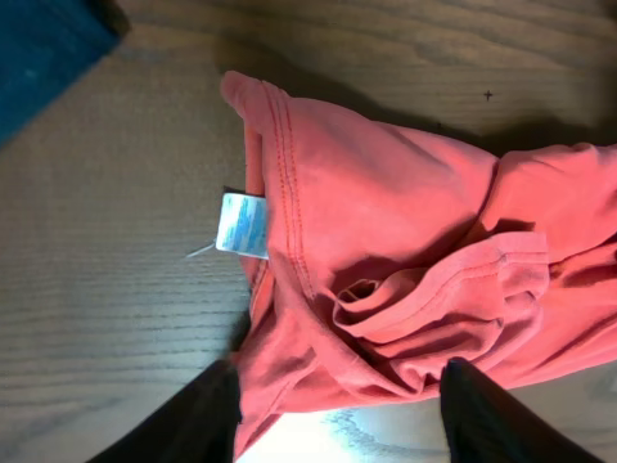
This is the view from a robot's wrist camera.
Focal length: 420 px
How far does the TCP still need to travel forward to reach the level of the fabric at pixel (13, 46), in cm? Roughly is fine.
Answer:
11 cm
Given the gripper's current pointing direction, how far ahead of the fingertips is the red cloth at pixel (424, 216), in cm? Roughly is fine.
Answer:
13 cm
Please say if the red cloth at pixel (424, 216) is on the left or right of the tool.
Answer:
right
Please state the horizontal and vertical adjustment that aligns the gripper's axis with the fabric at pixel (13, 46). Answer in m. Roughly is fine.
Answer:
left by 0.13 m, then up by 0.07 m
